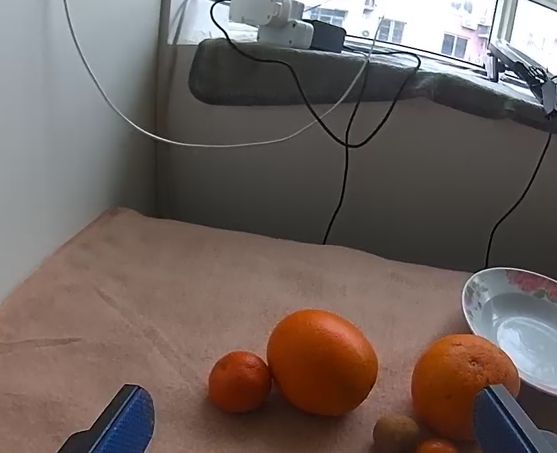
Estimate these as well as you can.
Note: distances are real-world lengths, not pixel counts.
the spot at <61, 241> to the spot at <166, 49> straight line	300 mm
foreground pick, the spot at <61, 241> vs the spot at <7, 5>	the spot at <7, 5>
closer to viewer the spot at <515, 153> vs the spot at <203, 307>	the spot at <203, 307>
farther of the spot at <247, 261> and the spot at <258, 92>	the spot at <258, 92>
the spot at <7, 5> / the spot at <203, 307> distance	304 mm
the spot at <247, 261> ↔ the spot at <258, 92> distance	242 mm
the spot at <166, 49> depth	525 mm
